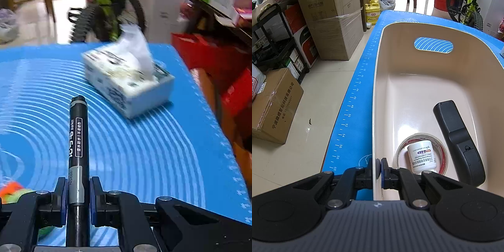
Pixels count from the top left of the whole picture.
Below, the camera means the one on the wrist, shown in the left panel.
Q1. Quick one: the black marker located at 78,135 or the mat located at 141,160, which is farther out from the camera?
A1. mat

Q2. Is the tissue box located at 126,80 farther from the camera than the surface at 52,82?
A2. No

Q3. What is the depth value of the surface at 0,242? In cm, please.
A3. 5.4

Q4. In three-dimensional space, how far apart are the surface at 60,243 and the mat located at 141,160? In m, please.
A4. 0.143

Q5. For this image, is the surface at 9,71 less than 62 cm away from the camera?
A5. Yes

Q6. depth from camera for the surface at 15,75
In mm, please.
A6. 411

